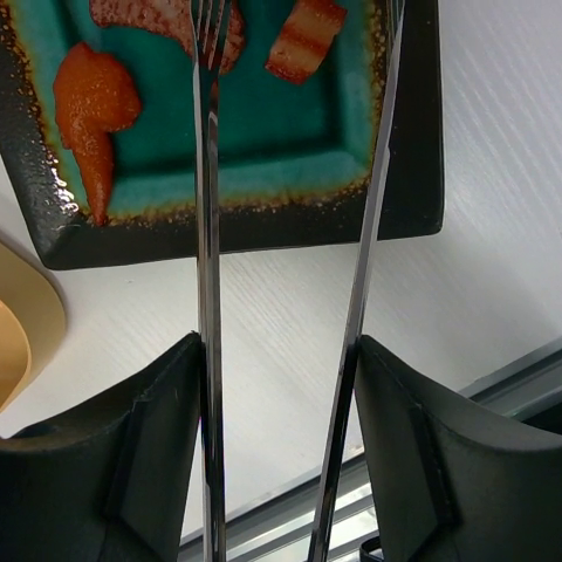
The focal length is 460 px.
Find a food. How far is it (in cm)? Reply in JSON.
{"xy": [310, 28], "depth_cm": 18.0}
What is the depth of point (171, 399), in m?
0.10
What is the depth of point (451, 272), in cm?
23.9
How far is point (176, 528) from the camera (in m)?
0.11
